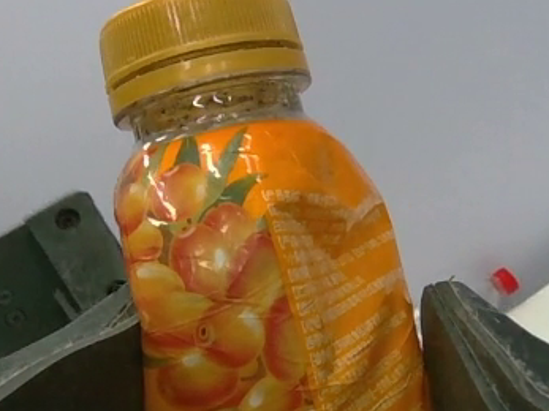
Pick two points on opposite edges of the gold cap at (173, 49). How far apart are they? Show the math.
Real span ≈ 3.6 cm
Edge pixels: (103, 68), (293, 17)
Span in the image = √((293 − 103)² + (68 − 17)²) = 197 px
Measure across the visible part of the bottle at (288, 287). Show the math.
Real span ≈ 4.6 cm
Edge pixels: (137, 306), (402, 274)
Span in the image = √((402 − 137)² + (306 − 274)²) = 267 px
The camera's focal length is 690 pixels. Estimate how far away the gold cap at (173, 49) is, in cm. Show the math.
Depth = focal length × real span ÷ span in the image = 690 × 3.6 ÷ 197 = 12.6 cm
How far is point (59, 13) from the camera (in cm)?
66.2
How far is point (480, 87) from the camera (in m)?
0.78
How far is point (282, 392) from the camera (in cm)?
10.5
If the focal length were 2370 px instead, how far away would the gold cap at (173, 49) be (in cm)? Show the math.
Depth = focal length × real span ÷ span in the image = 2370 × 3.6 ÷ 197 = 43.3 cm
